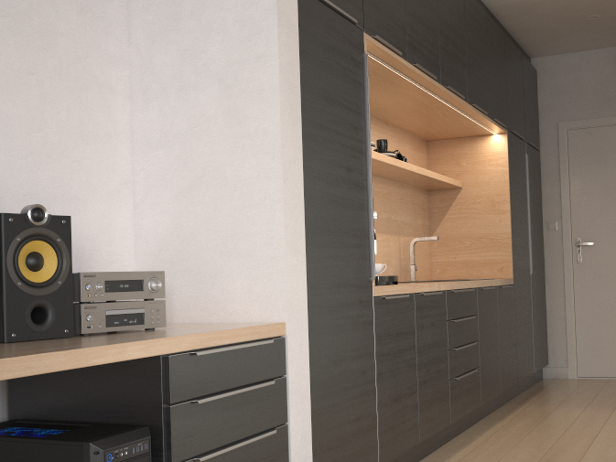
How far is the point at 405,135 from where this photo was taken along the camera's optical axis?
5.51 m

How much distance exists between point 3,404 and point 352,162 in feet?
5.05

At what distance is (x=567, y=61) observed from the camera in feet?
22.0

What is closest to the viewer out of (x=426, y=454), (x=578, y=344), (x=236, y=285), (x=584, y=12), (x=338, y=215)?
(x=236, y=285)

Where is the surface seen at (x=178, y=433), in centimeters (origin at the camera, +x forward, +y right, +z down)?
(208, -33, 52)

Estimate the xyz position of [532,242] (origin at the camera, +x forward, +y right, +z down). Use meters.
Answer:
(6.28, 1.76, 0.09)

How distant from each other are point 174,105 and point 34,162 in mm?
549

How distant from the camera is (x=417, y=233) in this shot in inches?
222

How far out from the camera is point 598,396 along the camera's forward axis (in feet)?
18.3

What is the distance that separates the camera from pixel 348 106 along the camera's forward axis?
3.17 metres

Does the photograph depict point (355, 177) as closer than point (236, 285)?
No

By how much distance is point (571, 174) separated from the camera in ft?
21.8

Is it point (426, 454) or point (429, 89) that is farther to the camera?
point (429, 89)

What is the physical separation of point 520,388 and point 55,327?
174 inches

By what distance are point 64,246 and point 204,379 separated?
514 millimetres

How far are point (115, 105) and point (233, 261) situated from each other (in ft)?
2.27

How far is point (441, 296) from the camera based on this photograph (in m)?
4.11

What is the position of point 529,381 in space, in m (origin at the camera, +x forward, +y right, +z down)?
(6.17, 1.71, 1.16)

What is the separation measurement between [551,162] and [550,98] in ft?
1.76

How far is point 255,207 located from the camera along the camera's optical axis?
106 inches

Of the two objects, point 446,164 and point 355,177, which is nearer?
point 355,177

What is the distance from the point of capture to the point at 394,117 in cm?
504

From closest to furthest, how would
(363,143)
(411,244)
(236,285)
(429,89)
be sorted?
(236,285), (363,143), (429,89), (411,244)
